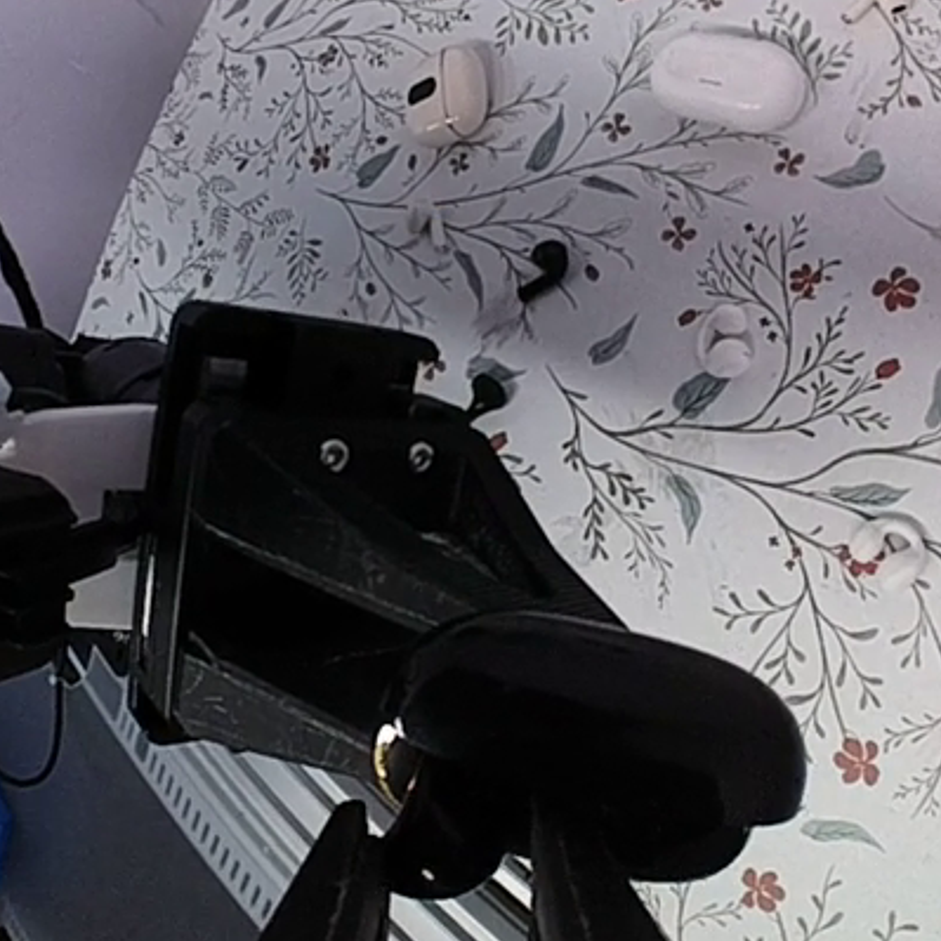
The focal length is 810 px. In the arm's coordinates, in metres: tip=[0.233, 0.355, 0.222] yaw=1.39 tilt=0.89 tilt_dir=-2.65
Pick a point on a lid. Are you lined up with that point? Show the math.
Lid: pixel (630, 741)
Spot straight below the gripper: (454, 829)
Offset right in the picture ~ 0.023 m
Offset up in the picture ~ 0.013 m
Picture right, in the arm's axes = (cos(yaw), sin(yaw)) = (cos(1.39), sin(1.39)) = (0.180, 0.984)
Picture up, in the arm's axes = (-sin(yaw), cos(yaw)) = (-0.984, 0.180)
Move = offset right * picture right + offset up * picture up = 0.023 * (0.180, 0.984) + 0.013 * (-0.984, 0.180) = (-0.009, 0.025) m
Goal = tip + move = (0.233, 0.355) + (-0.009, 0.025) = (0.224, 0.380) m
Distance to move = sqrt((-0.009)**2 + 0.025**2) = 0.027 m
Lined up (within 0.02 m)? 0.027 >= 0.02, so no
